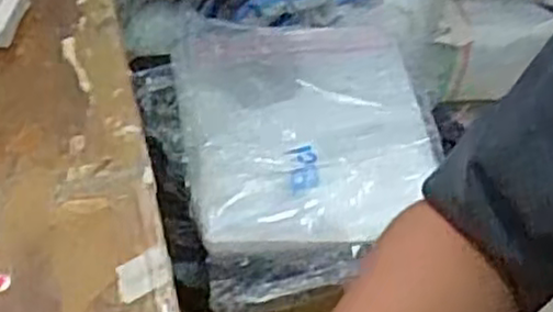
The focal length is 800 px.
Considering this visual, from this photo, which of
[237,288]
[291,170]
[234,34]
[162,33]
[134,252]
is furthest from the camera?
[162,33]

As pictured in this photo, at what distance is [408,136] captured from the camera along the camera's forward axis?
1.026m

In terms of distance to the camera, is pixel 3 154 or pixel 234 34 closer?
pixel 3 154

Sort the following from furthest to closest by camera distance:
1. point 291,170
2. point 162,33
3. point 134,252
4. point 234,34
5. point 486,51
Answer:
point 486,51 > point 162,33 > point 234,34 > point 291,170 > point 134,252

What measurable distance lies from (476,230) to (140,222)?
0.189m

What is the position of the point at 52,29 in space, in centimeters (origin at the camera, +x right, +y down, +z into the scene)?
(-16.1, -9.1, 57.2)

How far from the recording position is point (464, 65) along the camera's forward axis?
1.489 m

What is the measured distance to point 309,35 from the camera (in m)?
1.206

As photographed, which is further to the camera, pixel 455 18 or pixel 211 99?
pixel 455 18

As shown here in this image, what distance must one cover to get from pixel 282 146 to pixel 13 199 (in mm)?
567

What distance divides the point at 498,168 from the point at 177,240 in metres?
0.623

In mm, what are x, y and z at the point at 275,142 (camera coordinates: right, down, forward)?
(-1, -17, 1001)

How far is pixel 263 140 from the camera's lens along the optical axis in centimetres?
100.4

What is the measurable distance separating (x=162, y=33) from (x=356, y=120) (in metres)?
0.430

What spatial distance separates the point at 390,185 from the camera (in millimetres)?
985

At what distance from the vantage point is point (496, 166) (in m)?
0.355

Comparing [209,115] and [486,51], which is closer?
[209,115]

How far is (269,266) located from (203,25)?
360mm

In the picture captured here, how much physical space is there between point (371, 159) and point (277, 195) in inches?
5.23

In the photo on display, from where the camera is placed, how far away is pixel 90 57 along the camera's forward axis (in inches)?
21.65

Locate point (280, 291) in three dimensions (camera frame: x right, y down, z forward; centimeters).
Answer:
(0.4, 15.2, 89.4)

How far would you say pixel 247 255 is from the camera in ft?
2.965

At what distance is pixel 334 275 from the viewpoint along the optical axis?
35.76 inches
